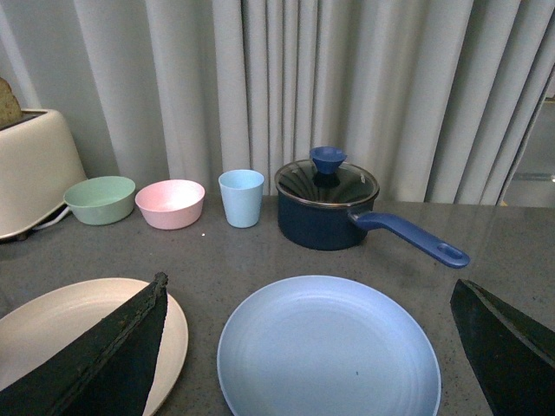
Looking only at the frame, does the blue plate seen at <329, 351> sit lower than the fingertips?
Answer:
yes
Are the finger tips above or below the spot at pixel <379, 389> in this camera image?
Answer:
above
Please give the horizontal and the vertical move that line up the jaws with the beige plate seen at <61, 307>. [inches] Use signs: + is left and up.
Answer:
10.7, -9.4
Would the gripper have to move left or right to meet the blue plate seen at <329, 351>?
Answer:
right
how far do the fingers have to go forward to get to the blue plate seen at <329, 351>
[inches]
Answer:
7.0
